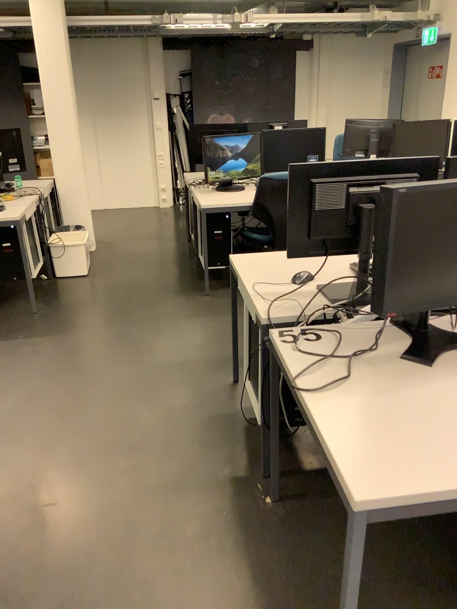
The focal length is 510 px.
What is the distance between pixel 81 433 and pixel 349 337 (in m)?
1.42

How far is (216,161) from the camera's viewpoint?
417cm

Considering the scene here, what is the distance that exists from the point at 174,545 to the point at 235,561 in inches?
9.0

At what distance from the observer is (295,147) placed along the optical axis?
14.1ft

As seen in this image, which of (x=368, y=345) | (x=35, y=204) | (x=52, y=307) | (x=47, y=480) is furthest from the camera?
(x=35, y=204)

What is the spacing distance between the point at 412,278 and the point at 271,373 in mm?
643

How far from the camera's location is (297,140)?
4297mm

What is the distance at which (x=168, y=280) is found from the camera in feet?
14.1

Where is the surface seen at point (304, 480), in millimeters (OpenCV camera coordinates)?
(320, 758, 2096)

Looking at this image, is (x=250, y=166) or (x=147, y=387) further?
(x=250, y=166)

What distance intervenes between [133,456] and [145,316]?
1536 mm

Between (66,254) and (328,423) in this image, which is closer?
(328,423)

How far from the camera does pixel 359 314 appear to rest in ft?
5.84

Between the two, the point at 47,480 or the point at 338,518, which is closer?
the point at 338,518

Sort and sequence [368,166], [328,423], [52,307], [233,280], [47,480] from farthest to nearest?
[52,307]
[233,280]
[47,480]
[368,166]
[328,423]

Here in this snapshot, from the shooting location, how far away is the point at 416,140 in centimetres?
452

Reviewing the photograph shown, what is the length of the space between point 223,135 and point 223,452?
108 inches

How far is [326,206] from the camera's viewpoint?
73.9 inches

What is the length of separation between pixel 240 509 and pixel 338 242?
1.08 m

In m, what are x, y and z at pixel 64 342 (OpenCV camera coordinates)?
(-1.06, 0.29, 3.28)

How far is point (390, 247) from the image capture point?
4.56ft

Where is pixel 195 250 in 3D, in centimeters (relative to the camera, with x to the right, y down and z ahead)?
(-26, -39, 406)

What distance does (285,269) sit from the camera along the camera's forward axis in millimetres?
2289
